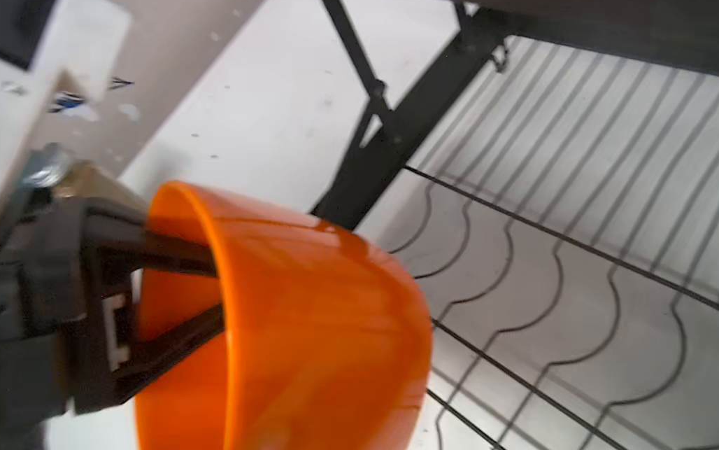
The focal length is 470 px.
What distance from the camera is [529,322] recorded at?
0.951 feet

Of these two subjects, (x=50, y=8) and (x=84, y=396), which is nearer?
(x=50, y=8)

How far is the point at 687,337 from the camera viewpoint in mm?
252

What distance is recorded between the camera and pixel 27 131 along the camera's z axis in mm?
145

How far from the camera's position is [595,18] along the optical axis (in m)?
0.11

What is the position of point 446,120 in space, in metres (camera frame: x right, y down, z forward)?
(0.073, -0.081, 0.405)

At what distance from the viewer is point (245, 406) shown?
0.10 m

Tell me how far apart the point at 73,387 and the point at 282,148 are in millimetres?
372

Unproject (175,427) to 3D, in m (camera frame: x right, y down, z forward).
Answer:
(-0.077, 0.079, 0.190)

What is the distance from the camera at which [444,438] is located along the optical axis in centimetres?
27.6

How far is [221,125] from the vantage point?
578mm

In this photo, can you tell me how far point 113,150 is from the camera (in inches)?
26.13

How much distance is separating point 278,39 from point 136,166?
0.24 metres

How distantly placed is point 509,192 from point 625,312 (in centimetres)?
11.0

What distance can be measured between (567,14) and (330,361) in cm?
9.6

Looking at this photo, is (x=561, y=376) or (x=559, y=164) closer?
(x=561, y=376)

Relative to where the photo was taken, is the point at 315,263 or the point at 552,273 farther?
the point at 552,273

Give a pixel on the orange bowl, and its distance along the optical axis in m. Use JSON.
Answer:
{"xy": [305, 353], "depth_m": 0.116}
